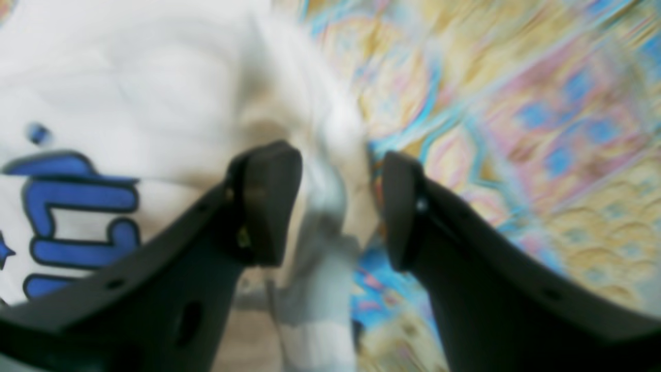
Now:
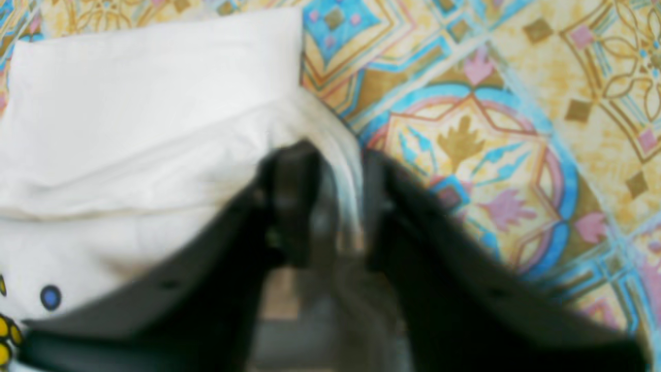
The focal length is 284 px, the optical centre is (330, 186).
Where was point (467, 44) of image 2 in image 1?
out of view
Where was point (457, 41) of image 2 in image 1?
out of view
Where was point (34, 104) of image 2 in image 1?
out of view
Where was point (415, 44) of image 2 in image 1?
out of view
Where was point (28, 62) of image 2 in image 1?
out of view
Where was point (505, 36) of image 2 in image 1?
out of view
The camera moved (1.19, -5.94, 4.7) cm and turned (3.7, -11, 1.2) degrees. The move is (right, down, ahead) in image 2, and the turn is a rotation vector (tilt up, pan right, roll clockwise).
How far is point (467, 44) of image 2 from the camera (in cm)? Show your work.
Match in image 1: out of view, so can't triangulate
Estimated depth ≈ 10.8 cm
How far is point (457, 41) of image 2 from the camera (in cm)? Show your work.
Match in image 1: out of view, so can't triangulate
Estimated depth ≈ 10.9 cm
